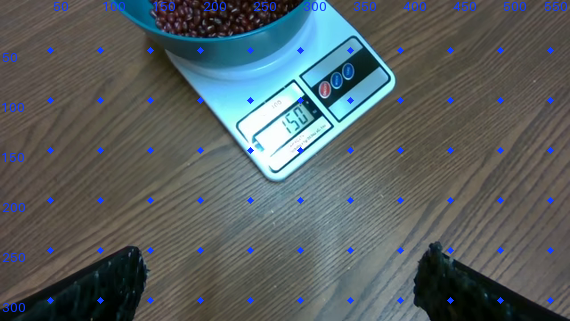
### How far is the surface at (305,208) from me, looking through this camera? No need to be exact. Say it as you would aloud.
twenty-five centimetres

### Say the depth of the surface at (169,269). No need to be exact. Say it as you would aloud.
twenty-four centimetres

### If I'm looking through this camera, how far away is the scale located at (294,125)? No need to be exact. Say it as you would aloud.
twenty-five centimetres

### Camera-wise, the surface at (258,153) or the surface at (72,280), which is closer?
the surface at (72,280)

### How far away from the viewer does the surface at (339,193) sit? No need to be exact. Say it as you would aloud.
twenty-six centimetres

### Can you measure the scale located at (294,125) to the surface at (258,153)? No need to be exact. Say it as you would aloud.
four centimetres

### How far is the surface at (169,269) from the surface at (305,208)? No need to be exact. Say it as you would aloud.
thirteen centimetres

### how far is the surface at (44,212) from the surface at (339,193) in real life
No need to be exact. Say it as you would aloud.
twenty-six centimetres

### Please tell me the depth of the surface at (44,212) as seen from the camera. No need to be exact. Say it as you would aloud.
twenty-five centimetres

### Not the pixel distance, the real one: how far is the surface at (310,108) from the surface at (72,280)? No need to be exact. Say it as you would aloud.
twenty-two centimetres

